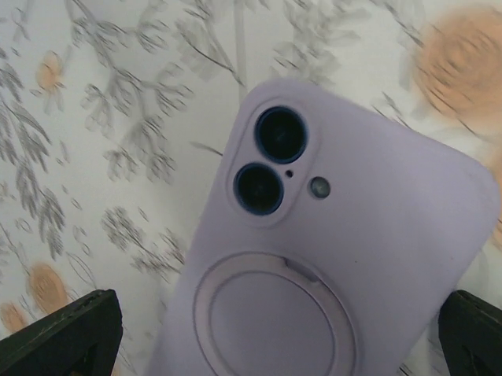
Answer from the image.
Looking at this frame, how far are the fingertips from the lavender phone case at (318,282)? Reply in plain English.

Distance from the claw tips to the lavender phone case at (318,282) is estimated at 1.8 centimetres.

